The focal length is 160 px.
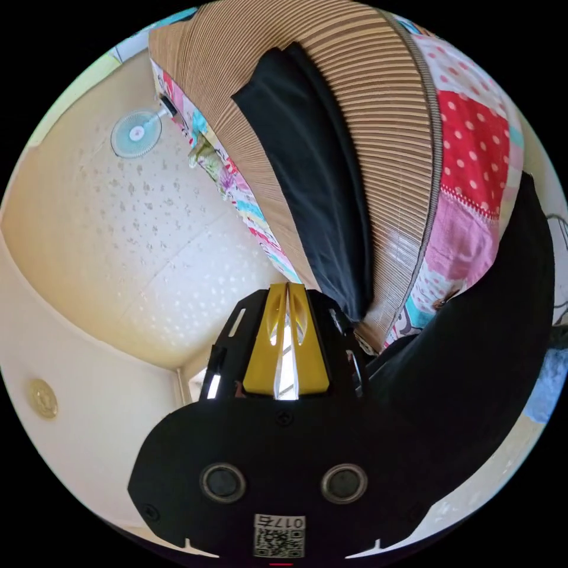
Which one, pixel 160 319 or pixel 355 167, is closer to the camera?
pixel 355 167

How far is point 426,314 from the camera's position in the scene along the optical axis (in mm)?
214

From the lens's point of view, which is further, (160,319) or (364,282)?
(160,319)

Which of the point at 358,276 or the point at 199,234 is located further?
the point at 199,234

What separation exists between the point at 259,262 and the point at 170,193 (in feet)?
3.538

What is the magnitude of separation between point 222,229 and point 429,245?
1.472 m

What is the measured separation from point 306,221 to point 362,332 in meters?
0.525

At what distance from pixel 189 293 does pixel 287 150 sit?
1.629 m

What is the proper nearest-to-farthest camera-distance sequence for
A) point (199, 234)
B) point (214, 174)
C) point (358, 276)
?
1. point (358, 276)
2. point (214, 174)
3. point (199, 234)

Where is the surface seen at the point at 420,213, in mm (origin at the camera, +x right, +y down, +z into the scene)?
(151, -84, 134)

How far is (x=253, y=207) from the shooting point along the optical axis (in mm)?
851

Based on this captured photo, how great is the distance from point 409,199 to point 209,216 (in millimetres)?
1415

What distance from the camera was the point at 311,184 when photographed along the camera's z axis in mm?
280

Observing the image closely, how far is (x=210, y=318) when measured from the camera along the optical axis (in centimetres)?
182.3

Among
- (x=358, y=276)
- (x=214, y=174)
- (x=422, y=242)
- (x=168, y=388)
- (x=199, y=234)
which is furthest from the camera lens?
(x=168, y=388)

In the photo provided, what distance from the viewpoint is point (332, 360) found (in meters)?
0.068

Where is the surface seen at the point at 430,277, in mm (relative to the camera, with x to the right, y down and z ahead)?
(196, -16, 170)

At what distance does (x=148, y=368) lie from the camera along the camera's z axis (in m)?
1.728

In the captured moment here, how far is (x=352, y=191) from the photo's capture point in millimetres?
209

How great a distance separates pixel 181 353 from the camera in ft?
6.351

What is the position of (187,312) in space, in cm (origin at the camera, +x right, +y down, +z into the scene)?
(-106.1, 24.8, 163.0)

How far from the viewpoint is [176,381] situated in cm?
197.1

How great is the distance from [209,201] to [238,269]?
727 millimetres
